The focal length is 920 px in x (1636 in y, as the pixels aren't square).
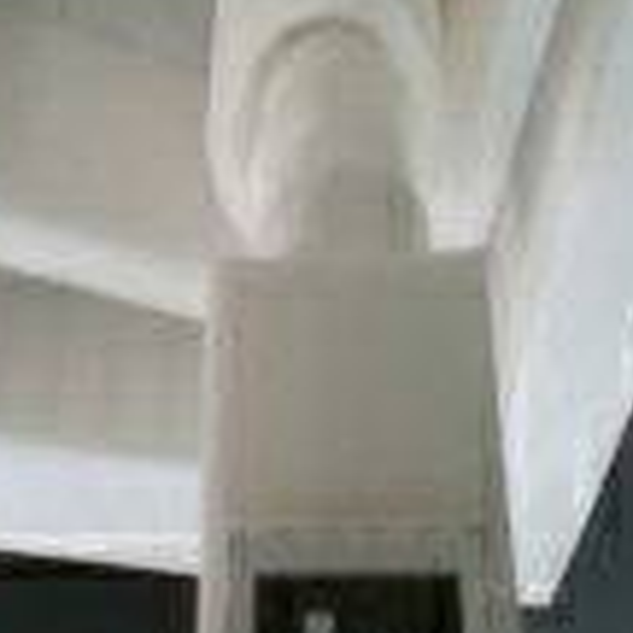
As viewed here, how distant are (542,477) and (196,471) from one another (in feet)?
0.203

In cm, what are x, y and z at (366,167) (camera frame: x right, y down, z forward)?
(0.5, -0.9, 9.5)

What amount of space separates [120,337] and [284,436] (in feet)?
0.314

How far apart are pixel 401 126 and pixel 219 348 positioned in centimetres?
4.0

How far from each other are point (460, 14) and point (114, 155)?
0.054 metres

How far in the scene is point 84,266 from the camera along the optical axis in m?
0.142

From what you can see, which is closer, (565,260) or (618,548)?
(565,260)

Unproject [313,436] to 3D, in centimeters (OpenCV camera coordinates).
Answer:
(0.0, 0.6, 8.1)

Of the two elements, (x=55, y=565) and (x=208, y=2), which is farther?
(x=55, y=565)

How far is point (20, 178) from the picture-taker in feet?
0.458

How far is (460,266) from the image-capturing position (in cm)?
8.5

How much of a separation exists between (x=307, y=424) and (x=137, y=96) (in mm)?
78

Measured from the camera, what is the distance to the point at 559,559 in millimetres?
177

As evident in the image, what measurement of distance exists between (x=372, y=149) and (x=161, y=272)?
0.180 feet

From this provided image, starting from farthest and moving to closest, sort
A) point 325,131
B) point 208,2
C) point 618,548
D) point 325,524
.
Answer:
1. point 618,548
2. point 208,2
3. point 325,131
4. point 325,524

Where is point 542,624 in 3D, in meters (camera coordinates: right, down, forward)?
(0.060, 0.046, 0.244)

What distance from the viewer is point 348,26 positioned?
122mm

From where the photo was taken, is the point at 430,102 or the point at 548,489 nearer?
the point at 430,102

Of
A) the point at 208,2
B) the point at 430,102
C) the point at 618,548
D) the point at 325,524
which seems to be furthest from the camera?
the point at 618,548

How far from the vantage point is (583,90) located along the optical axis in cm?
12.7

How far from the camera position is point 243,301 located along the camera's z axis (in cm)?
8.5

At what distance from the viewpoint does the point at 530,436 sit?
0.524ft

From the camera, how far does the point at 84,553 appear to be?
0.174 meters
